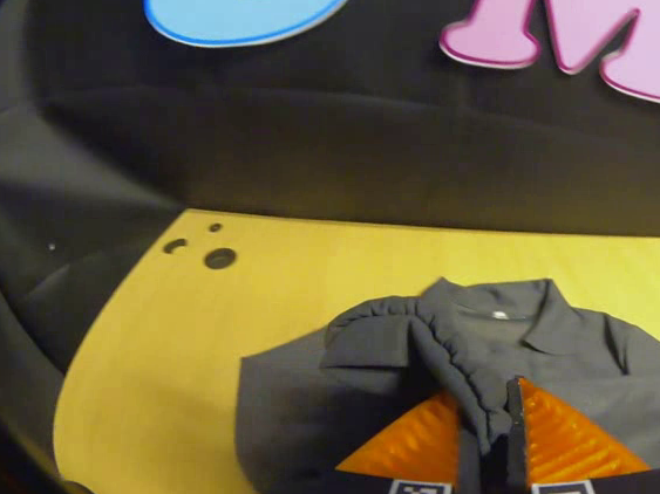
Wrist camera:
Measured from the camera, the spot at column 375, row 115 is 46.1 centimeters away.
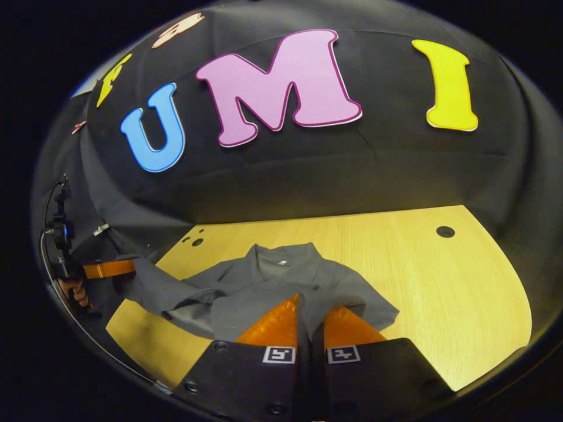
Measured from the camera, the spot at column 445, row 128 is 27.7 centimeters away.
